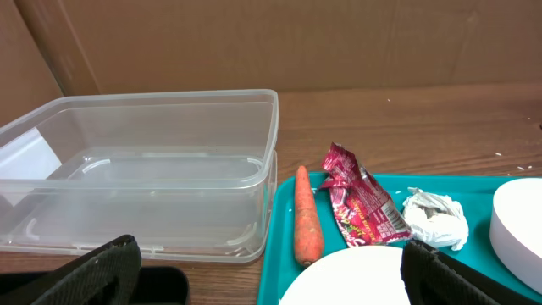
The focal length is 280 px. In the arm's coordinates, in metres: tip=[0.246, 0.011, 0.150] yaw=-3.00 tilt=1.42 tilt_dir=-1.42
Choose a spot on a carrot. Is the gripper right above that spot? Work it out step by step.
Carrot: pixel (306, 228)
Where the gripper would land: below the image
Offset right in the image ≈ 0.027 m
Offset up in the image ≈ 0.117 m
Image right, in the arm's axes = (cos(yaw), sin(yaw)) = (cos(-3.00), sin(-3.00)) = (-0.990, -0.141)
Image up, in the arm's axes = (-sin(yaw), cos(yaw)) = (0.141, -0.990)
Move = offset right · image right + offset up · image up = 0.027 · (-0.990, -0.141) + 0.117 · (0.141, -0.990) = (-0.010, -0.120) m
Goal = tip + move = (0.246, 0.011) + (-0.010, -0.120) = (0.236, -0.109) m
Length of the move = √((-0.010)² + (-0.120)²) = 0.120 m
Lined up (within 0.02 m)? 0.120 ≥ 0.02, so no
